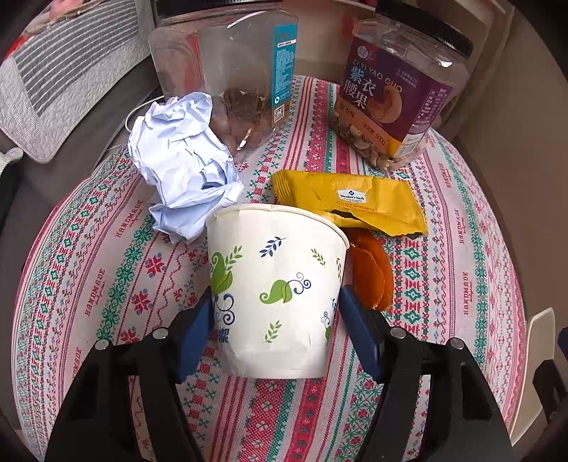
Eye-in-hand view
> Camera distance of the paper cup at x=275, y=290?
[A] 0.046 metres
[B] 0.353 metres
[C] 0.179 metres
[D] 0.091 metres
[D]
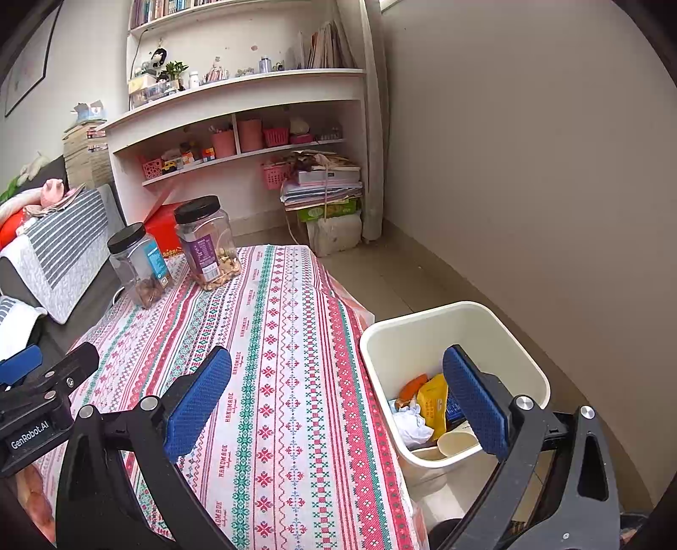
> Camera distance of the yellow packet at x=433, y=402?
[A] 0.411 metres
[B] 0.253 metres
[A]
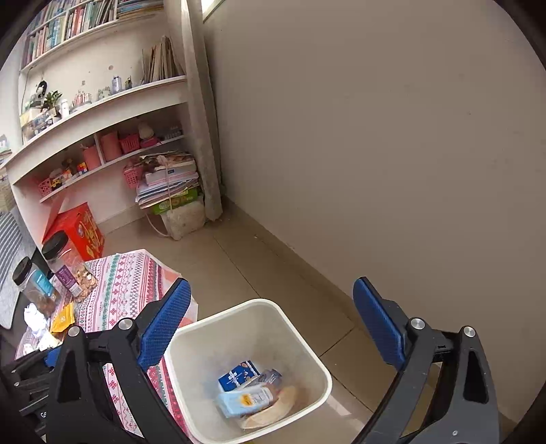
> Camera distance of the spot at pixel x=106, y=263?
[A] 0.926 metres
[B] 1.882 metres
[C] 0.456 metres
[C]
